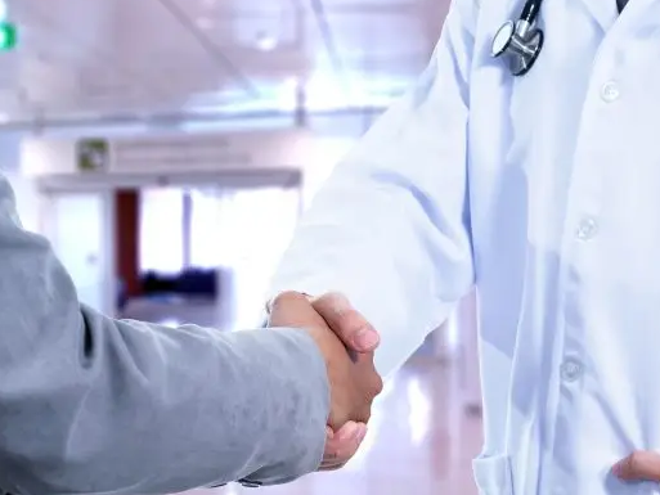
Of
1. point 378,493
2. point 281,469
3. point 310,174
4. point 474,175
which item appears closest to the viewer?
point 281,469

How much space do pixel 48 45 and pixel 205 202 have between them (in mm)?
7957

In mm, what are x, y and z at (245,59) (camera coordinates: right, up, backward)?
(-619, 1381, -5692)

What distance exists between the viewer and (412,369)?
23.9ft

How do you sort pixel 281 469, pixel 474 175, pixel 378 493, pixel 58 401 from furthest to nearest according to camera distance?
pixel 378 493 → pixel 474 175 → pixel 281 469 → pixel 58 401

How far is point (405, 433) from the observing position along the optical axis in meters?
4.48

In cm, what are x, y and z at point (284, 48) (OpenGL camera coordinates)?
(-30, 137, -529)

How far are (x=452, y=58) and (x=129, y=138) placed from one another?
22.3 ft

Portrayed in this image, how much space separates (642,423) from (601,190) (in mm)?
248

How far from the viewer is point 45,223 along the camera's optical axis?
27.8ft

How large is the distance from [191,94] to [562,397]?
260 inches

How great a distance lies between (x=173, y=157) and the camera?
288 inches

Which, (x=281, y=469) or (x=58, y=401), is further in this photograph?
(x=281, y=469)

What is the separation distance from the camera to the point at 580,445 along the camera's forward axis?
0.80 metres

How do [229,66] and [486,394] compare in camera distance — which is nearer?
[486,394]

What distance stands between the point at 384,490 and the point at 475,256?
2569mm

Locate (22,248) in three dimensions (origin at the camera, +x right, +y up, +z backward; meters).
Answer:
(-0.18, 0.00, -0.46)

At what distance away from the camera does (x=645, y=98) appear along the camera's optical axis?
0.79 m

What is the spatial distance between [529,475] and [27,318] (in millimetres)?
609

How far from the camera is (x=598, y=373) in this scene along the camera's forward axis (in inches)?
30.9

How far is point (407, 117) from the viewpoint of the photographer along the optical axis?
104 centimetres

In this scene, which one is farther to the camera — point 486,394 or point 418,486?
point 418,486

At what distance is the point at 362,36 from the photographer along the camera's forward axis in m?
5.00
